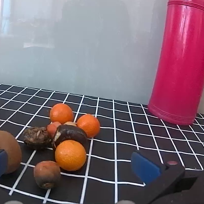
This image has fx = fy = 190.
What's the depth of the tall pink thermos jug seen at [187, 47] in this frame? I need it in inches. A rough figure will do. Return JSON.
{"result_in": 15}
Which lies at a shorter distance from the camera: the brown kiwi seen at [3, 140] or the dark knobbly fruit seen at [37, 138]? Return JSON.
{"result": "brown kiwi"}
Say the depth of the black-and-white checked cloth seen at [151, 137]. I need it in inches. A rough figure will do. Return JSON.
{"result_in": 14}
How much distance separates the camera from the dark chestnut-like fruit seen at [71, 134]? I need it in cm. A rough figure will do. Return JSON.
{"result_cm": 25}
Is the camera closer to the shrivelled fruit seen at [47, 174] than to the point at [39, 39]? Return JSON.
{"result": true}
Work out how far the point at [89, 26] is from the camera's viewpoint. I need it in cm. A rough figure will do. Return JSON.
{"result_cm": 48}
